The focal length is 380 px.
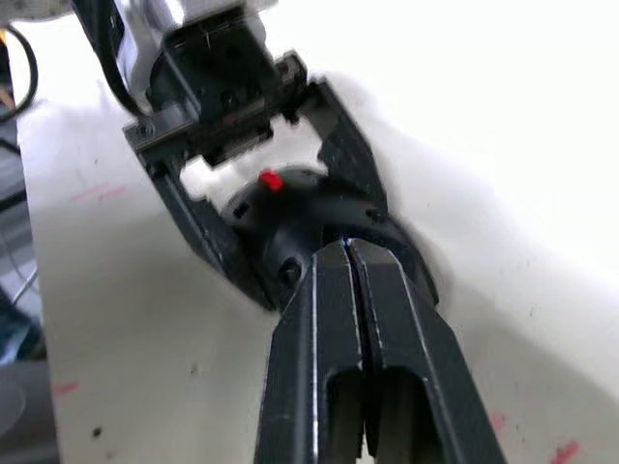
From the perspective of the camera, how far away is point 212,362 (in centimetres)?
14.1

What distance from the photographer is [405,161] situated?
194 mm

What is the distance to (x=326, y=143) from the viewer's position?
177 mm

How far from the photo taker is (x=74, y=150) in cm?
24.5

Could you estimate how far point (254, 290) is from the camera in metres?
0.14

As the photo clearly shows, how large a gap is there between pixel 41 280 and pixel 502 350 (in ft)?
0.66

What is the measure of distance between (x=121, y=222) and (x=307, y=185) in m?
0.11

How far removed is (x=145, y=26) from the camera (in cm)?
13.9

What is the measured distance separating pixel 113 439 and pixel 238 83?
0.14 m

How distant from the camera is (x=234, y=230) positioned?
14.7 centimetres

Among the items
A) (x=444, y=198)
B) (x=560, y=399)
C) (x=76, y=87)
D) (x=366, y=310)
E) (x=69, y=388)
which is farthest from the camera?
(x=76, y=87)

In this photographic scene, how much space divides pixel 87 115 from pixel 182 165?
0.559ft

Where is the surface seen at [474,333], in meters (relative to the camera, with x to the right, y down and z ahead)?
(0.059, 0.037, 0.135)

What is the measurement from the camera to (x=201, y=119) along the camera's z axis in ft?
0.46

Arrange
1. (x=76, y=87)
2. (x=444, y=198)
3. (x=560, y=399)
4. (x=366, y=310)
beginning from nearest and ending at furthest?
(x=366, y=310), (x=560, y=399), (x=444, y=198), (x=76, y=87)

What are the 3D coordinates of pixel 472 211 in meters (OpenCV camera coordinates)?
(0.074, -0.009, 0.170)

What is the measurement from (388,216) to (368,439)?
0.307ft

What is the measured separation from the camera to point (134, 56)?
14.6 centimetres

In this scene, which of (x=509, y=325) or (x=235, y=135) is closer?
(x=509, y=325)

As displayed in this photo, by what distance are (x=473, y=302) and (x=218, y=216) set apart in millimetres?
102

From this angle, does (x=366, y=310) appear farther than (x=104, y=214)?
No

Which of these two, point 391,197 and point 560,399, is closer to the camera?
point 560,399

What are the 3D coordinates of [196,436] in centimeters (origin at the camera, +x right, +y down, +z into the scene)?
(-3.8, 6.9, 12.6)
